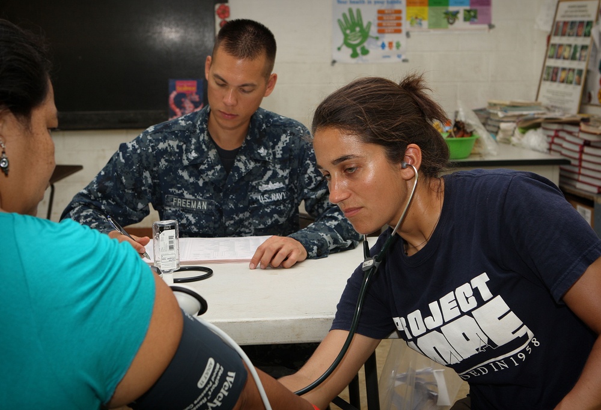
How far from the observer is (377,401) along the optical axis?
1.47 meters

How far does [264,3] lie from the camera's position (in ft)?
11.6

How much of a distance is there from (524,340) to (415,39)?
2868 mm

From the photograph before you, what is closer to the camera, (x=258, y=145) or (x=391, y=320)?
(x=391, y=320)

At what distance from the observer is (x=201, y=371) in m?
0.71

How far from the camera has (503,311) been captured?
111cm

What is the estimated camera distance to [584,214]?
3.08 meters

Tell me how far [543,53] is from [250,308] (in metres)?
3.23

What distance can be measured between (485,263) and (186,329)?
637 mm

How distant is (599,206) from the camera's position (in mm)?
2936

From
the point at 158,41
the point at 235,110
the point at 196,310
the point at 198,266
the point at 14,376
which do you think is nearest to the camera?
the point at 14,376

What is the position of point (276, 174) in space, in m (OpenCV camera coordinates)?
(-0.09, -0.11, 2.14)

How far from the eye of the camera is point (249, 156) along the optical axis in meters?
2.12

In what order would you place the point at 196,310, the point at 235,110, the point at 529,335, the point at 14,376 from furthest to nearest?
the point at 235,110, the point at 529,335, the point at 196,310, the point at 14,376

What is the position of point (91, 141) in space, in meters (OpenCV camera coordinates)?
(-1.29, -0.39, 3.60)

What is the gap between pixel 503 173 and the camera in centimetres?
117

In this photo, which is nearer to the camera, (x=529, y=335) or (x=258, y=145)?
(x=529, y=335)

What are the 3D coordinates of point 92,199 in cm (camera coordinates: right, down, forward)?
(-69, -2, 195)

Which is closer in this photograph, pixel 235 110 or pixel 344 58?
pixel 235 110

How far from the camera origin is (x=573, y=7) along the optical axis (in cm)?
349

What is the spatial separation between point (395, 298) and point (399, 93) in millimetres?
434

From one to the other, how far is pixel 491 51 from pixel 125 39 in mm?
2283

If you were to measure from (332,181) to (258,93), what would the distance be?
0.93m
